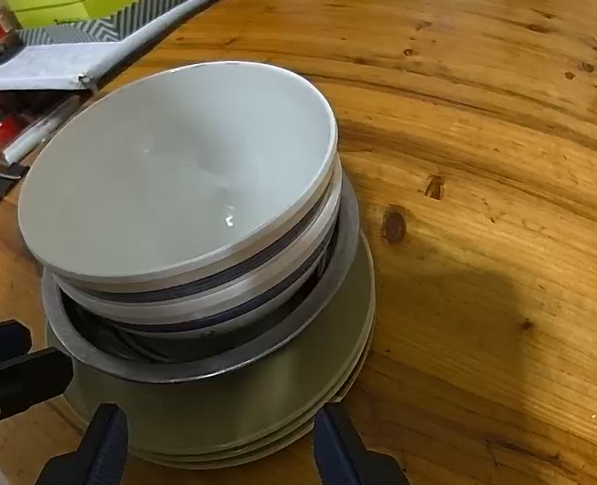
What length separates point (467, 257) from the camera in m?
0.220

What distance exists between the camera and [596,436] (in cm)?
15.2

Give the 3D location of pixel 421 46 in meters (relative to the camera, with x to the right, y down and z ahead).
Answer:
(0.112, -0.171, 0.366)

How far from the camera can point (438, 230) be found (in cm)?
23.3

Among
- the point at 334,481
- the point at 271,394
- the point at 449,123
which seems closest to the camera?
the point at 334,481

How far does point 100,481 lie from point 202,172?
13.8cm

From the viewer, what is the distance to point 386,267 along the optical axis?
8.79 inches

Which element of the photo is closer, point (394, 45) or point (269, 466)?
point (269, 466)

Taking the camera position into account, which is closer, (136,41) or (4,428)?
(4,428)

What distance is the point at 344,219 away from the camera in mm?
164

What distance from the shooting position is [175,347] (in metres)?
0.142

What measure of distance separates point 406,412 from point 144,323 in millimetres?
112

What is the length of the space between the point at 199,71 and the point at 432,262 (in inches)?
5.49

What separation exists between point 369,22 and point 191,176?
1.019ft

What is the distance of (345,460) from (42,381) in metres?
0.111

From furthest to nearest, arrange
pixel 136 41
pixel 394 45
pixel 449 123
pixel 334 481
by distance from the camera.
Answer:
pixel 136 41
pixel 394 45
pixel 449 123
pixel 334 481

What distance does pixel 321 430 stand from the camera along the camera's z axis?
109 millimetres

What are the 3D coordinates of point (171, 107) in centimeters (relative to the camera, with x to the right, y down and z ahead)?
(-5.2, -5.8, 18.3)

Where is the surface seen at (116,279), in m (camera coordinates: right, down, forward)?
(-0.047, 0.009, 0.113)

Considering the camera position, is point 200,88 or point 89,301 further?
point 200,88

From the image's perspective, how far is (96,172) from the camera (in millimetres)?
169

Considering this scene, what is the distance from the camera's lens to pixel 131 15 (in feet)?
1.657

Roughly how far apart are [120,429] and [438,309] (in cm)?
15.1
